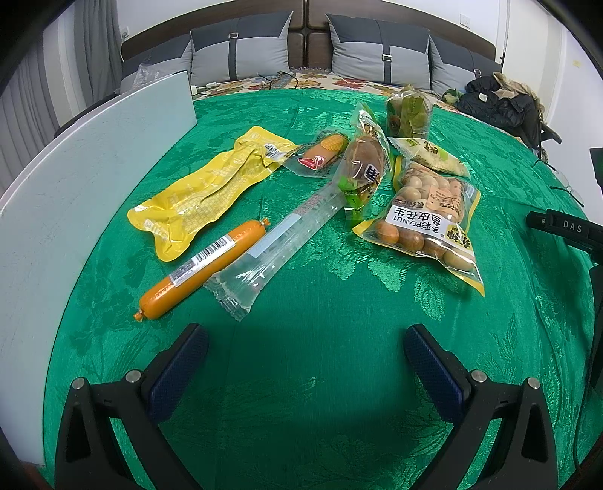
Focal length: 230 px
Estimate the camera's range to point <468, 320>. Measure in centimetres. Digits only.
11.2
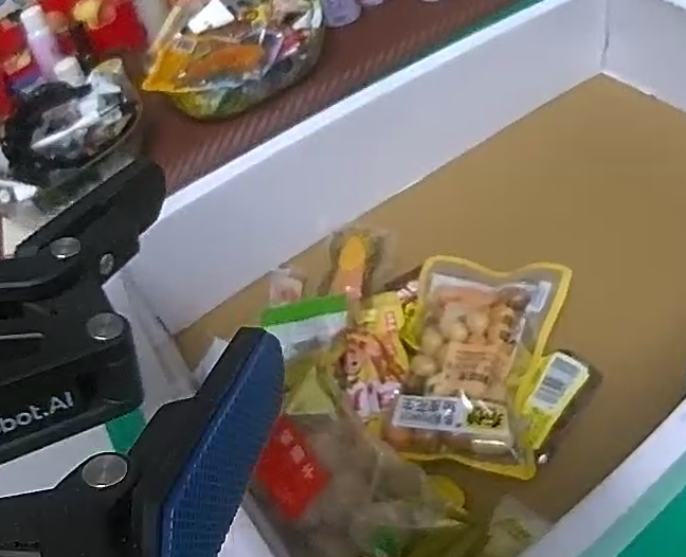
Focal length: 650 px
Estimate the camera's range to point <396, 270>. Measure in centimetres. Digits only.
45.0
